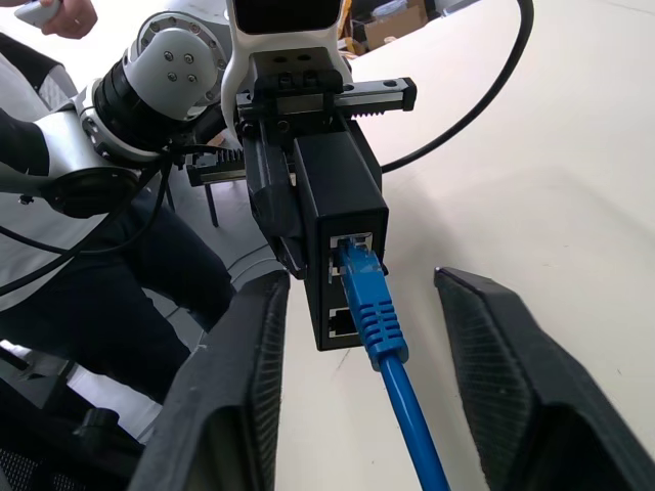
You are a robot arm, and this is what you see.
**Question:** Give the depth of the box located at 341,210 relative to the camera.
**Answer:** 10.8 centimetres, roughly.

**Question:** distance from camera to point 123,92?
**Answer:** It's roughly 24.9 centimetres from the lens.

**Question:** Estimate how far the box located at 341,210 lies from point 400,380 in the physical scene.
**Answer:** About 4.5 centimetres.

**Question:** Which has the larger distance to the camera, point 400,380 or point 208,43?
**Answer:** I'd go with point 208,43.

